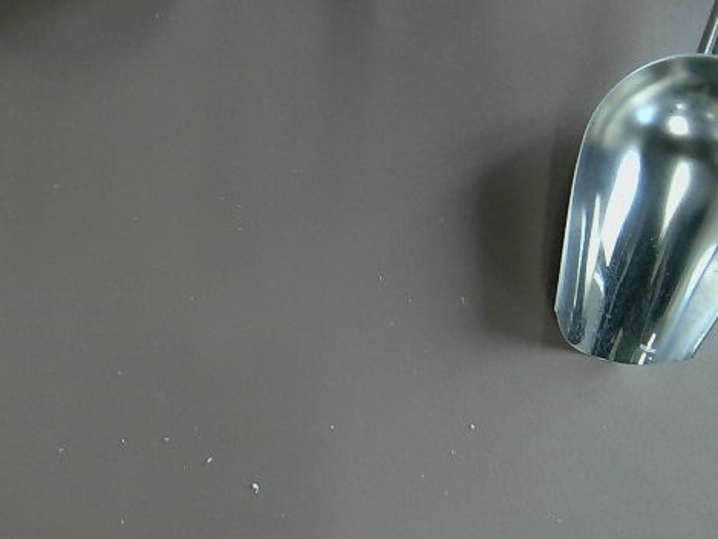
Question: Depth estimate for the surface at (525, 356), please. Answer in millimetres. A rough figure will do.
Answer: 363

Question: Work out how far the surface at (62, 181) is from the camera's viewpoint. Answer in millimetres. A rough figure will do.
Answer: 369

Question: Let me know the depth of the surface at (499, 538). Answer in millimetres. A rough figure will do.
Answer: 354

Question: Depth reading at the surface at (9, 22)? Answer in millimetres. A rough figure will do.
Answer: 377

